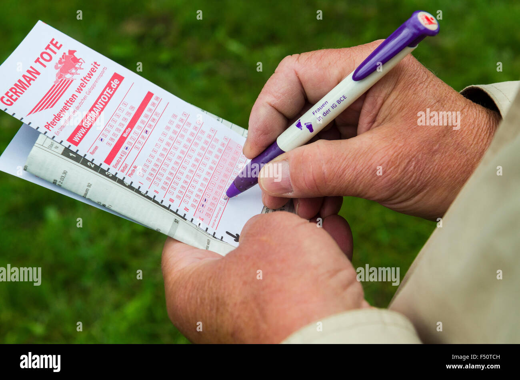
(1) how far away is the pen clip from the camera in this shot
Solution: 10.1 inches.
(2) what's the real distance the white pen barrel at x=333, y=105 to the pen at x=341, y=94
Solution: 0.3 inches.
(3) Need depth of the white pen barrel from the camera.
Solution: 11.0 inches.
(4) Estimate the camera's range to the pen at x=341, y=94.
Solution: 11.0 inches.
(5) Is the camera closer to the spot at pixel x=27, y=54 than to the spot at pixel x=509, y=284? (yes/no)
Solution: No.
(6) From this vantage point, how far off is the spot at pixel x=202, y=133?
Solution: 12.3 inches.
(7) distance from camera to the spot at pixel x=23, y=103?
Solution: 10.8 inches.
